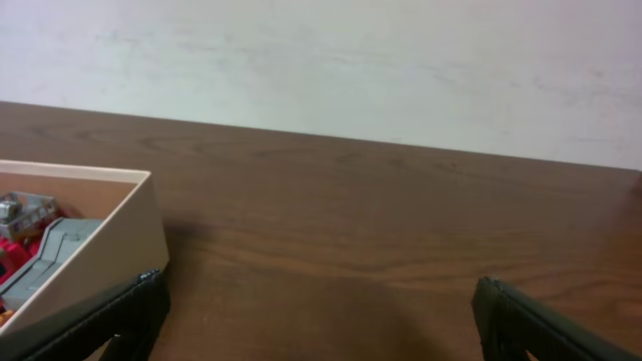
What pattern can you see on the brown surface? It has a wood-grain pattern.
Would you say the spot at (92, 152) or the spot at (45, 255) is farther from the camera? The spot at (92, 152) is further.
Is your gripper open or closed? The gripper is open, with its two fingers spread wide apart.
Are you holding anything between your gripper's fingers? No, there is nothing between the gripper's fingers.
